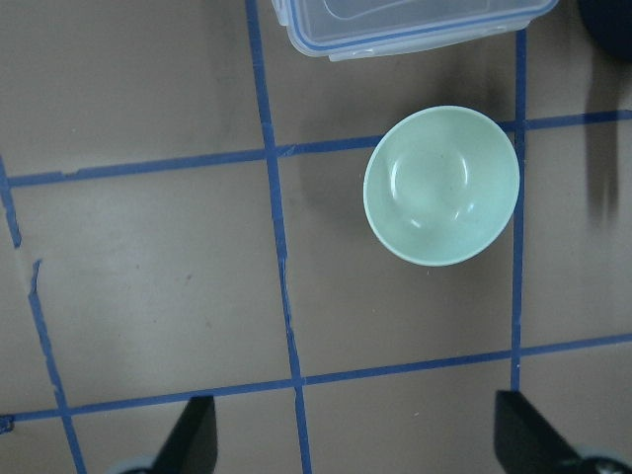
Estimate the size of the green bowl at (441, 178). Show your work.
Real size ≈ 13.6 cm
Edge pixels: (441, 107), (441, 265)
Size in the image = 265 - 107 = 158 px
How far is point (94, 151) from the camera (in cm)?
41.7
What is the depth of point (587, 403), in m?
0.52
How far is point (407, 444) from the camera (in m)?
0.52
